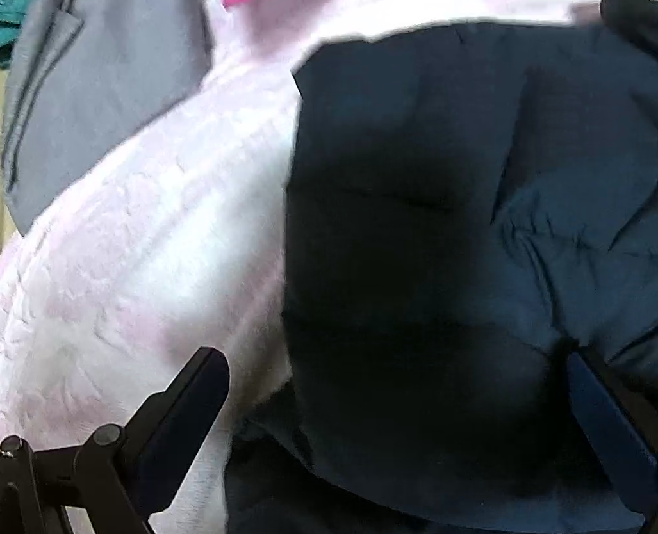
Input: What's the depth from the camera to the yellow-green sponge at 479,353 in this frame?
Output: This photo doesn't show any yellow-green sponge.
